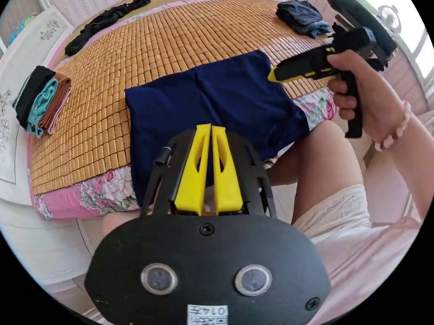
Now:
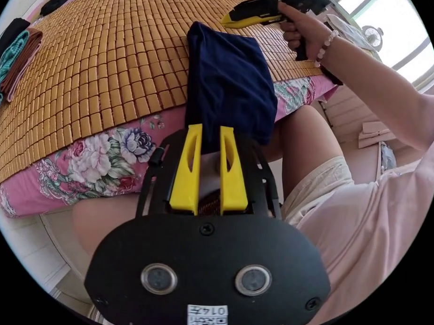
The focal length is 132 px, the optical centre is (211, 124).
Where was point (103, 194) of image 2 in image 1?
[127, 209]
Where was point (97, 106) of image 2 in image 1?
[122, 145]
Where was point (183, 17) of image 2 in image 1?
[188, 51]
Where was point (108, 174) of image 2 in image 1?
[131, 195]
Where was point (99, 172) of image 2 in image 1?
[124, 194]
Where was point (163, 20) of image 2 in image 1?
[169, 59]
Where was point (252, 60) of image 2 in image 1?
[254, 86]
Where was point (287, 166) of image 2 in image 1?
[300, 191]
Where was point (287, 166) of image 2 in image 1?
[301, 192]
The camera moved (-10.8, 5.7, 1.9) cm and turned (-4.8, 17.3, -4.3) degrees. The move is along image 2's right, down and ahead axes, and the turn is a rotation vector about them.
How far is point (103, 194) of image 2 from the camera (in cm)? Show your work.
In image 1: (127, 209)
Lens distortion: too large to triangulate
Depth by eye ~ 21.8 cm
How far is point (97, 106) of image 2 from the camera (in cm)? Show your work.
In image 1: (122, 145)
Lens distortion: too large to triangulate
Depth by eye ~ 23.6 cm
